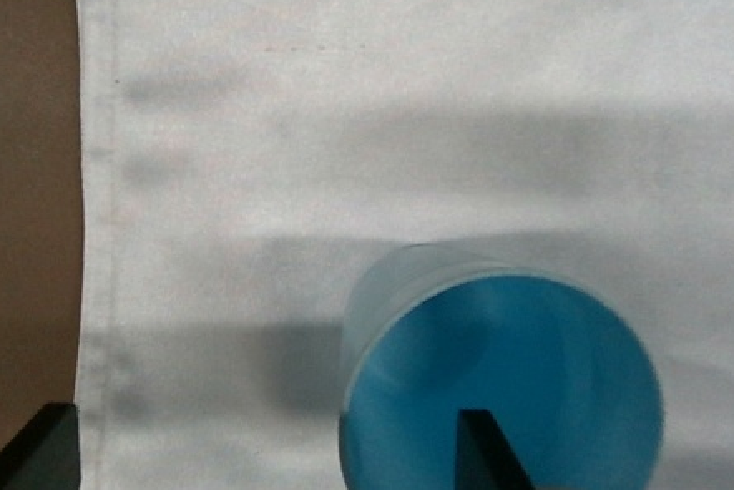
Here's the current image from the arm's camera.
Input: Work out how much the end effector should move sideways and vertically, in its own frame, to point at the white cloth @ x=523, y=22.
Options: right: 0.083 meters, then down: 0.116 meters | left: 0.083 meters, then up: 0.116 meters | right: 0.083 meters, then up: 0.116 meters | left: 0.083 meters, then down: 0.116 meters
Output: right: 0.083 meters, then up: 0.116 meters
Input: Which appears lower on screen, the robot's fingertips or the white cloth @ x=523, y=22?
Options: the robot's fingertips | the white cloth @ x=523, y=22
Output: the robot's fingertips
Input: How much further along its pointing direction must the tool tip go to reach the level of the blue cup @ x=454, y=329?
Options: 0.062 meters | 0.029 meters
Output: 0.062 meters
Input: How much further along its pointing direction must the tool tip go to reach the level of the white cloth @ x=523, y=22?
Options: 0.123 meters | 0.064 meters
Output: 0.064 meters
